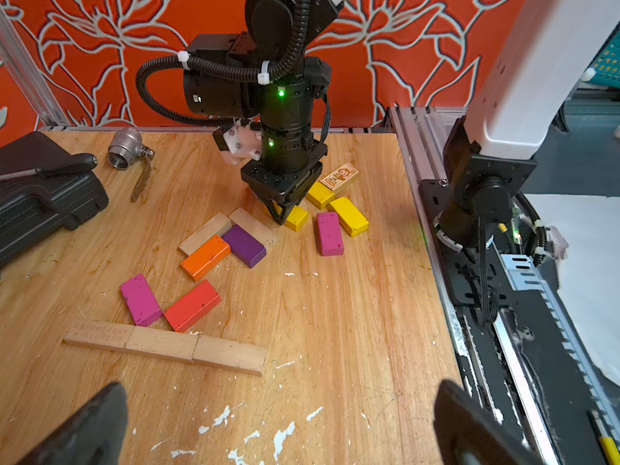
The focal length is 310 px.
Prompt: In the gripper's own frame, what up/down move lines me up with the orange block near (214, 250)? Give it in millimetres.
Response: Down 130 millimetres

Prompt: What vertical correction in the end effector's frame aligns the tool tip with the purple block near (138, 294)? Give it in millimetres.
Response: Down 156 millimetres

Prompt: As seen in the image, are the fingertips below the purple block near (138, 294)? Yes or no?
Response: Yes

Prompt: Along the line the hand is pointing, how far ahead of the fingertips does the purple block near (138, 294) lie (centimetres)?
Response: 23.4 centimetres

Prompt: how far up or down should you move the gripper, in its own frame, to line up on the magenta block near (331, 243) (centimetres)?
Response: Down 12.2 centimetres

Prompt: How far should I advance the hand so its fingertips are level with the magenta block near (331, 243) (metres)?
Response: 0.292 metres

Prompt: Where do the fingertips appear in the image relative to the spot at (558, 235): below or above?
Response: Below

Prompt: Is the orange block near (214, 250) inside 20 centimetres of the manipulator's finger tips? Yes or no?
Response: No

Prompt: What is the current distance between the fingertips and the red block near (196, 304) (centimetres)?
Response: 28.8 centimetres

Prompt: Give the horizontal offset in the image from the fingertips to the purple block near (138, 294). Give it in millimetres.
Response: Left 171 millimetres

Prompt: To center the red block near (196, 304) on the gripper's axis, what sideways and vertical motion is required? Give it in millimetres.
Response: Left 98 millimetres, down 158 millimetres

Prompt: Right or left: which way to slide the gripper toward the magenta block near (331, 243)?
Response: Right

